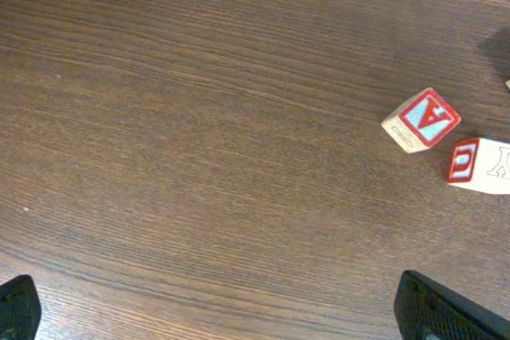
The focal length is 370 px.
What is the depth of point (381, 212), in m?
0.264
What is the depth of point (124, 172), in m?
0.281
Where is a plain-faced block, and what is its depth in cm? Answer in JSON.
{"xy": [490, 163], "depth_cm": 23.1}
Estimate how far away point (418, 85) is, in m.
0.269
